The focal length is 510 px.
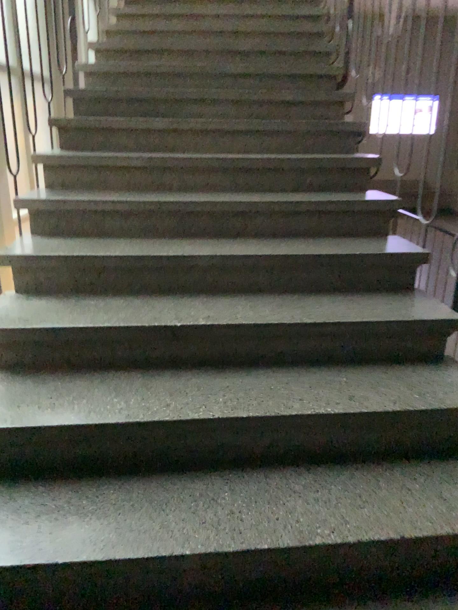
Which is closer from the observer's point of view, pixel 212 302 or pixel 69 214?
pixel 212 302

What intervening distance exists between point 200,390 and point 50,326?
1.75 feet

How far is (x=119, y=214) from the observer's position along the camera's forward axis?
213 centimetres

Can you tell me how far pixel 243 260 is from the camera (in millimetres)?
1925

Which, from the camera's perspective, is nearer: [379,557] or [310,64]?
[379,557]

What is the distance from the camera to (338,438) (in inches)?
58.9

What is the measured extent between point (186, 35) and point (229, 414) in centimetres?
310

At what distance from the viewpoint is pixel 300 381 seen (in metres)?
1.61

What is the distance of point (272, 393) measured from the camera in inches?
60.3

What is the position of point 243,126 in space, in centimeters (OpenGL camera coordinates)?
(8, 95, -280)

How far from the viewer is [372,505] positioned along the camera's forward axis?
50.8 inches

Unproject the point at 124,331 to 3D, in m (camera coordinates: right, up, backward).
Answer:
(-0.34, -0.11, -1.65)

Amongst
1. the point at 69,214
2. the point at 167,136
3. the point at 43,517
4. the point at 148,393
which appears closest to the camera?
the point at 43,517

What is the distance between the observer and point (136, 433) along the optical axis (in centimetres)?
141

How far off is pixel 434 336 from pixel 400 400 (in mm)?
359

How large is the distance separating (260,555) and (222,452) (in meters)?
0.31

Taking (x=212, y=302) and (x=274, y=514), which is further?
(x=212, y=302)

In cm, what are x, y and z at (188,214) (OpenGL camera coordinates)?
(-17, 36, -215)

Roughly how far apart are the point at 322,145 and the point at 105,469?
1.96 m

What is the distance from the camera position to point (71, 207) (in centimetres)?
212

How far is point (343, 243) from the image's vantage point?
213 cm

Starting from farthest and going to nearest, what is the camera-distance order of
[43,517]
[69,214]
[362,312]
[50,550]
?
[69,214], [362,312], [43,517], [50,550]

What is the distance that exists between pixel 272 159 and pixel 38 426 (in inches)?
65.9
